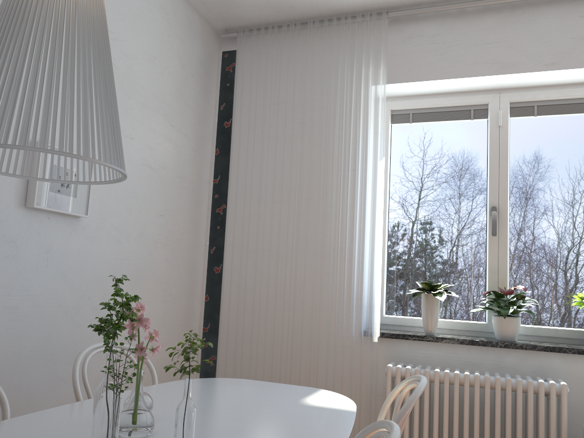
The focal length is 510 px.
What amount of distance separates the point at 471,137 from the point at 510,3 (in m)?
0.79

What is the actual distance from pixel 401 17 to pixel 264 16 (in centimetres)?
88

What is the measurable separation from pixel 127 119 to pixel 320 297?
148 centimetres

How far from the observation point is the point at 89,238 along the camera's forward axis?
2.39 m

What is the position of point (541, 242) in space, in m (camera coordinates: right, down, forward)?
(1.47, 0.09, 2.97)

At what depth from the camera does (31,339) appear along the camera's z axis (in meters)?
2.08

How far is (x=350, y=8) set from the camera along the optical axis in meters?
3.15

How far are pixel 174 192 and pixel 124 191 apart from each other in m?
0.47

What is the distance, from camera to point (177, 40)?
3073 mm

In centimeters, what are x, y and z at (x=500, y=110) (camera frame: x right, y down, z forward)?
(127, -71, 308)

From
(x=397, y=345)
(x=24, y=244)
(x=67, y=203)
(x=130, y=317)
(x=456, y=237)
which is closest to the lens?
(x=130, y=317)

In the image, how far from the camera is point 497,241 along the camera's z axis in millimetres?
3017

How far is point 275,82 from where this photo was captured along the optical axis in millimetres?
3314

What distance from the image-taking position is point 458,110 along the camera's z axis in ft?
10.5

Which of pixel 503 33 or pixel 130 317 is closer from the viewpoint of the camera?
pixel 130 317

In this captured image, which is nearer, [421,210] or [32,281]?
[32,281]

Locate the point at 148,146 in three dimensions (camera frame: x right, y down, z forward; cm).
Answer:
(-80, -45, 282)

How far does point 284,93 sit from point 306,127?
0.29 m

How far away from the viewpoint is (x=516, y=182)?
306cm

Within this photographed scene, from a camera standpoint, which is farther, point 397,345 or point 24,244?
point 397,345

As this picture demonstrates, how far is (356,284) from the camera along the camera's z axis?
2964mm

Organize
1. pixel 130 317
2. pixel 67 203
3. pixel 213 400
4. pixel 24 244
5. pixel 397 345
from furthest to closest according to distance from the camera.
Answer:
pixel 397 345 → pixel 67 203 → pixel 24 244 → pixel 213 400 → pixel 130 317

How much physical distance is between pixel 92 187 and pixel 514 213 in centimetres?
238
